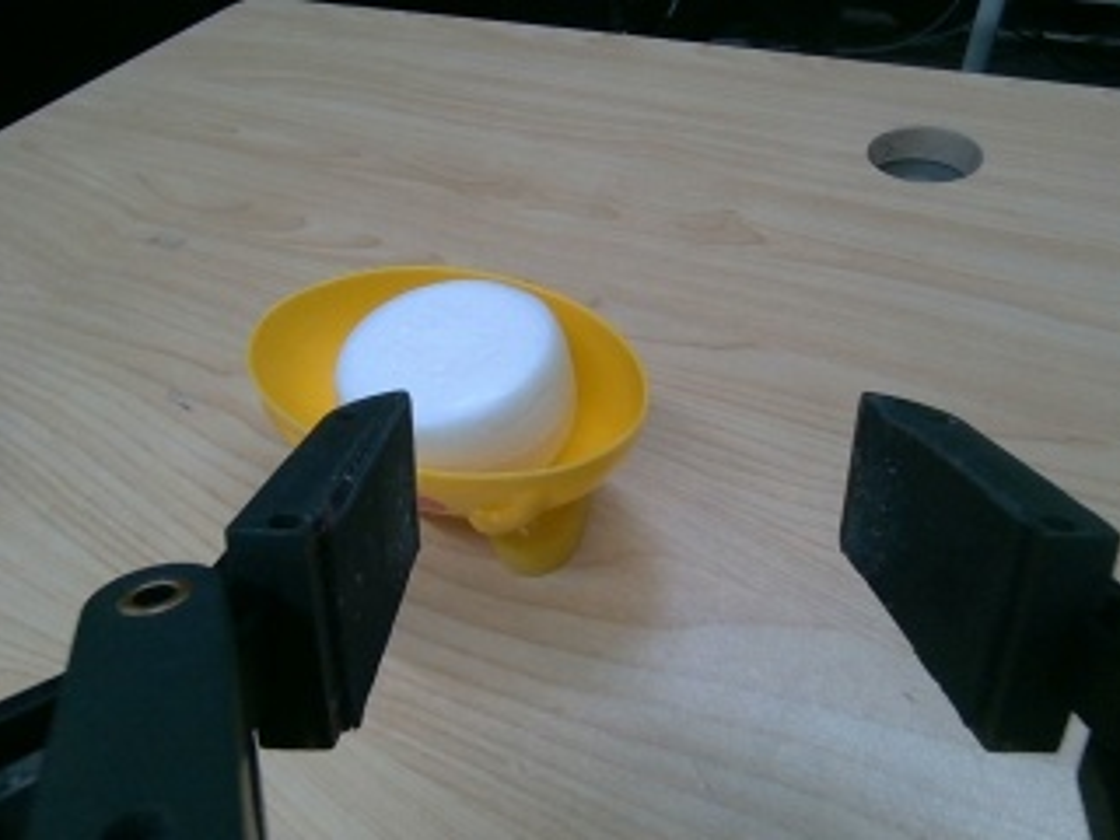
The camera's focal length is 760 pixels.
From the image, the width of the round white soap-like puck at pixel <460, 341> is estimated at 0.063 metres.
Looking through the camera, the round white soap-like puck at pixel <460, 341> is about 0.208 metres away.
From the yellow bowl at pixel <526, 505> to the round white soap-like puck at pixel <460, 341> it is 0.049 metres.
